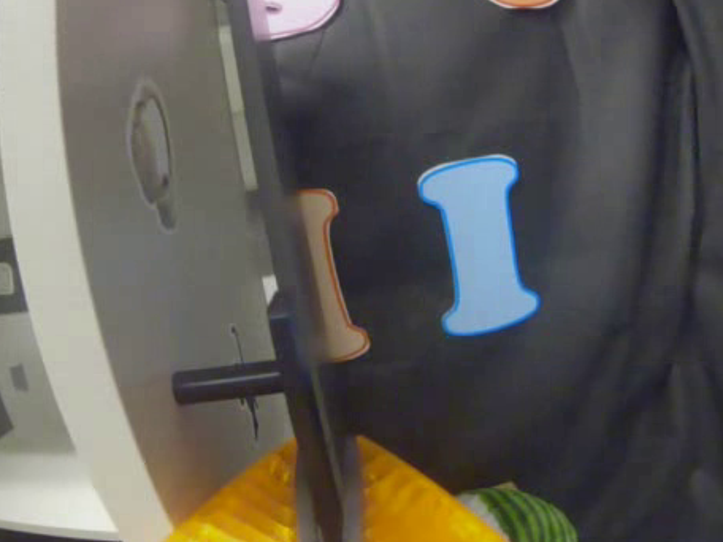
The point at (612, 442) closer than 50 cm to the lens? No.
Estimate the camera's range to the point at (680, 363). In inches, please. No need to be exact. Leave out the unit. 27
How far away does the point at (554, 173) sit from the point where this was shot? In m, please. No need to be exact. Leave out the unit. 0.65
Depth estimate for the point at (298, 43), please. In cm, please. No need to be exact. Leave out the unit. 64
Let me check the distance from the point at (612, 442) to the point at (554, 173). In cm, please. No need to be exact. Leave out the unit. 53
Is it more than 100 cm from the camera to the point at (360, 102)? No.
